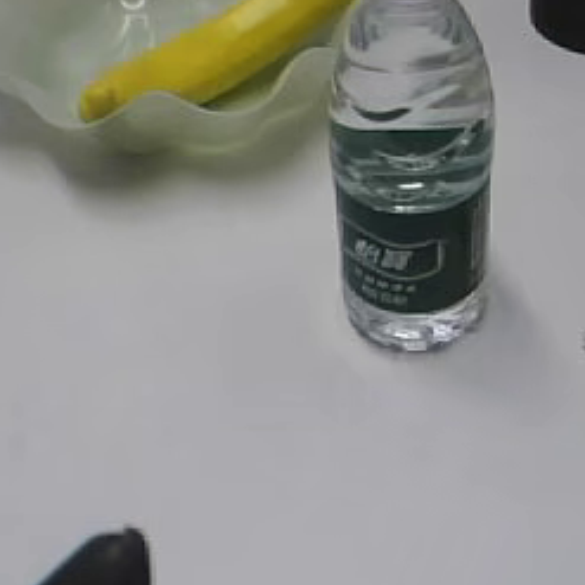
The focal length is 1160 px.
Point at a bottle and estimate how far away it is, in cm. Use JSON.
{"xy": [413, 178], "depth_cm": 39.1}
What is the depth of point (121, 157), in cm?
54.5
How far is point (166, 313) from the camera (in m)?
0.477
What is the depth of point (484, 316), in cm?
46.8
